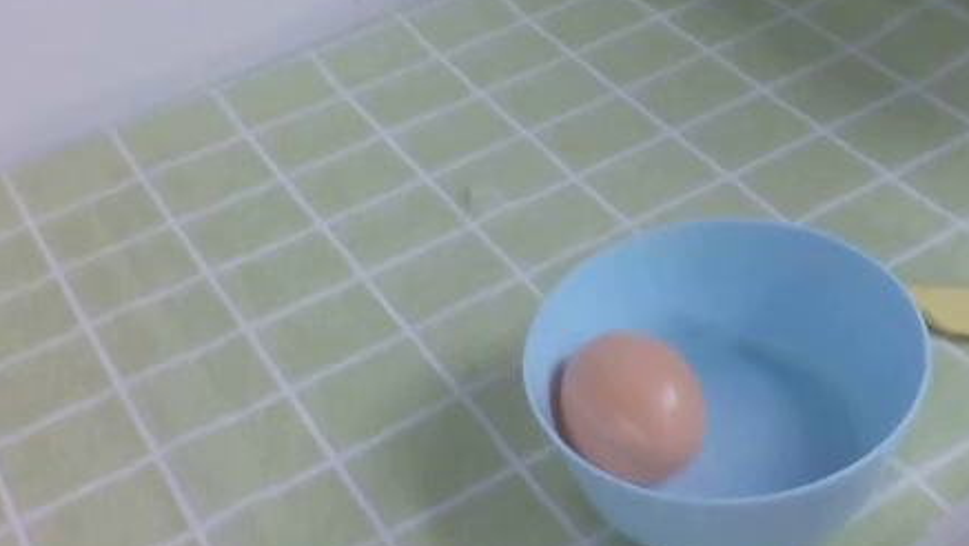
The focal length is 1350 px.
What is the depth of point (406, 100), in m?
0.635
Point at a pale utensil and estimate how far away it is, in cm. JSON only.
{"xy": [954, 309], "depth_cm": 48.0}
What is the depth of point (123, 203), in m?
0.597
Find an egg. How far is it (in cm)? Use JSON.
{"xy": [628, 391], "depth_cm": 41.3}
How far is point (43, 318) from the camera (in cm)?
54.2
